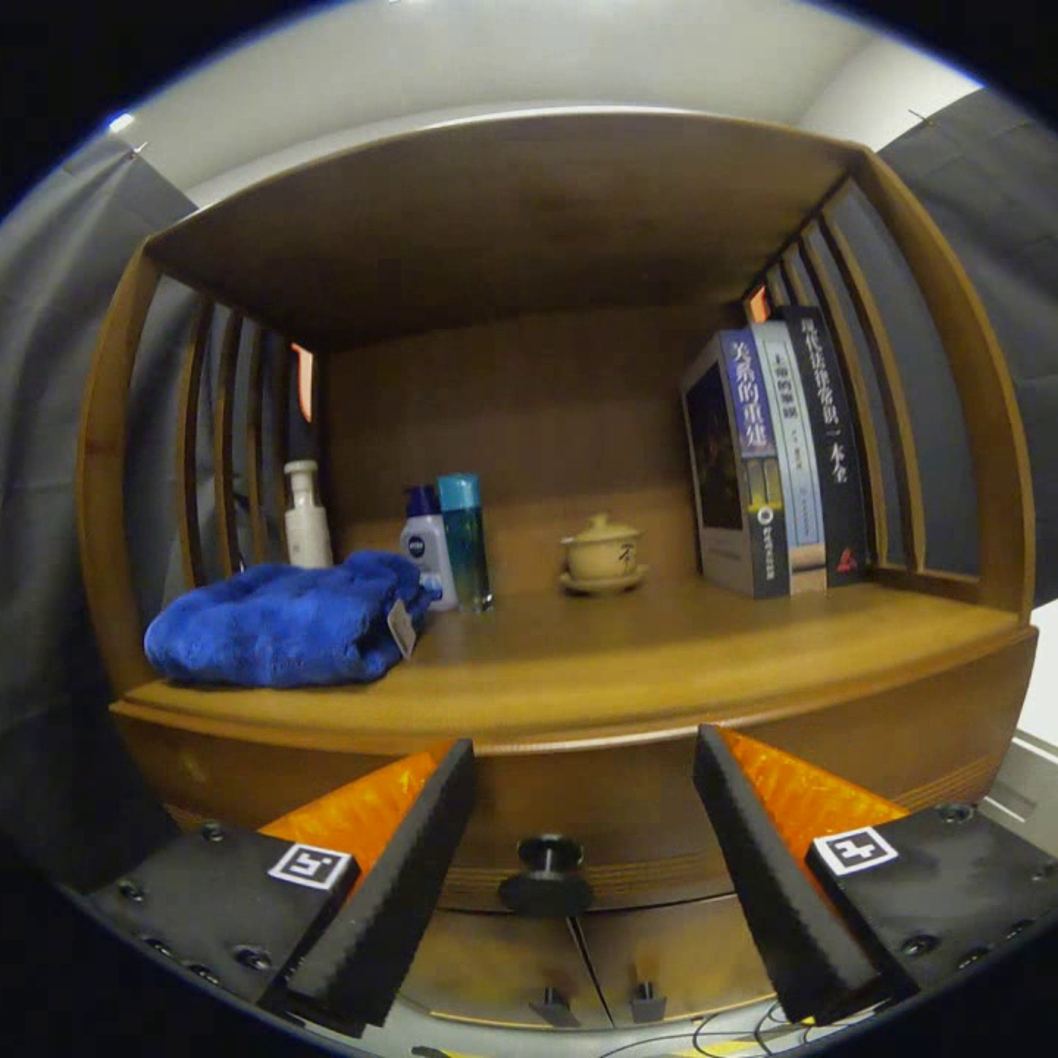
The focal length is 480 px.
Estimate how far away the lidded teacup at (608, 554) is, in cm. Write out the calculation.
Real span ≈ 7.4 cm
Edges: (562, 554), (637, 554)
Span in the image = 637 − 562 = 75 px
Depth = focal length × real span / span in the image = 480 × 7.4 / 75 = 47.4 cm
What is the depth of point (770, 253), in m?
0.378
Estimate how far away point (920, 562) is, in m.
0.288
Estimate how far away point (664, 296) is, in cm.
49.7
